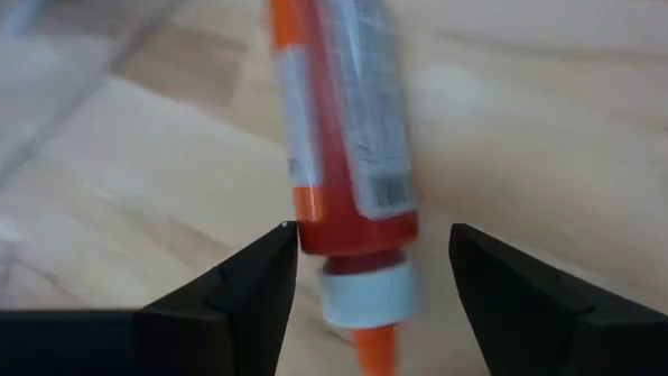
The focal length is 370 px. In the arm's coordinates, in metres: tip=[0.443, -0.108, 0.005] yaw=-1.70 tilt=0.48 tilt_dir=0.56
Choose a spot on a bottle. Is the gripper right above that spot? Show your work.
Bottle: at (349, 164)
Going straight down, the gripper lands at: (377, 237)
Offset right in the image: about -0.006 m
Offset up in the image: about 0.021 m
Image right, in the arm's axes = (cos(yaw), sin(yaw)) = (cos(-1.70), sin(-1.70)) = (-0.129, -0.992)
Image up, in the arm's axes = (-sin(yaw), cos(yaw)) = (0.992, -0.129)
Move = offset right * image right + offset up * image up = -0.006 * (-0.129, -0.992) + 0.021 * (0.992, -0.129) = (0.022, 0.003) m
Goal = tip + move = (0.443, -0.108) + (0.022, 0.003) = (0.465, -0.105) m
Length of the move = sqrt(0.022^2 + 0.003^2) = 0.022 m
Lined up (within 0.02 m)? 0.022 >= 0.02, so no
